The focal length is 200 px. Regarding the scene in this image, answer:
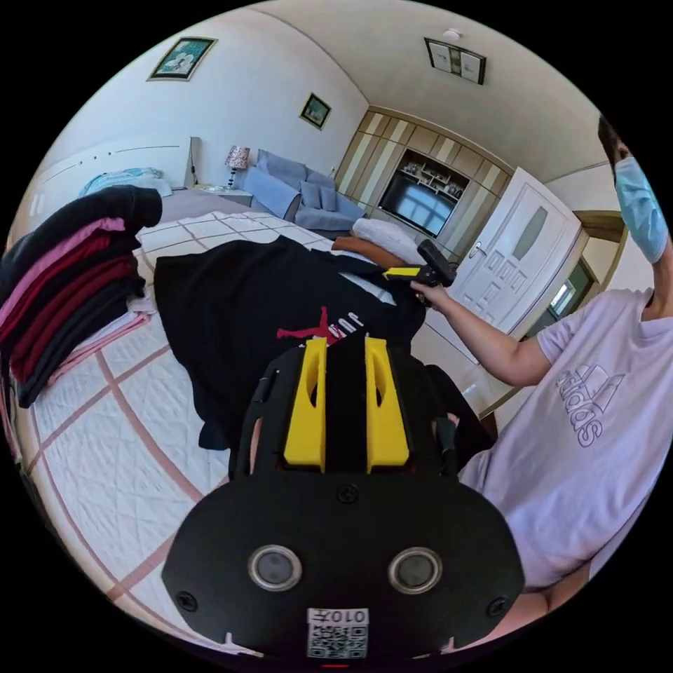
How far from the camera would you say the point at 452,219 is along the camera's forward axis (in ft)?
9.030

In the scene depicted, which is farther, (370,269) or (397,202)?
(397,202)

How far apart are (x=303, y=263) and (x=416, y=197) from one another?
3.749 metres

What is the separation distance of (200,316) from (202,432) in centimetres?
19.1

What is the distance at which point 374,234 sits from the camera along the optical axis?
23.68 inches

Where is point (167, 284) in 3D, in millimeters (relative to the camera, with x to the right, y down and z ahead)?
(-358, -121, 302)

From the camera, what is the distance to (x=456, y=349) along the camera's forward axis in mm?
2173

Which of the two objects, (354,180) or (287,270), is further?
(354,180)

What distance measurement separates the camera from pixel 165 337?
23.8 centimetres

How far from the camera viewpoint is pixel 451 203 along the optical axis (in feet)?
8.850

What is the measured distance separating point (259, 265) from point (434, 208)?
12.622 feet

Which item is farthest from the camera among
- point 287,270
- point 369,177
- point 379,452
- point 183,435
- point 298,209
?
point 369,177

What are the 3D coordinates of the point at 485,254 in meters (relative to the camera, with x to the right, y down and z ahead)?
(1.493, -0.900, 1.566)

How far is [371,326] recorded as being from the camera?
18.14 inches

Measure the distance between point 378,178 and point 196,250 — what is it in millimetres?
3910

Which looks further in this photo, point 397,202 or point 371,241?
point 397,202

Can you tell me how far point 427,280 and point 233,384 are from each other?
475 millimetres

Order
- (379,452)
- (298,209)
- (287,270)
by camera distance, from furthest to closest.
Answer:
1. (298,209)
2. (287,270)
3. (379,452)

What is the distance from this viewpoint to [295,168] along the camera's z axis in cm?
202.6

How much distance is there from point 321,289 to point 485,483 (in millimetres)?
563

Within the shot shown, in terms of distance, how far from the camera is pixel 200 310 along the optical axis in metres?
0.280

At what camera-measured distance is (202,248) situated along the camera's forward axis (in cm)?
46.3

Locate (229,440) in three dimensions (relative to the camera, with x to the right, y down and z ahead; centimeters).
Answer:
(-12.0, 10.6, 17.7)
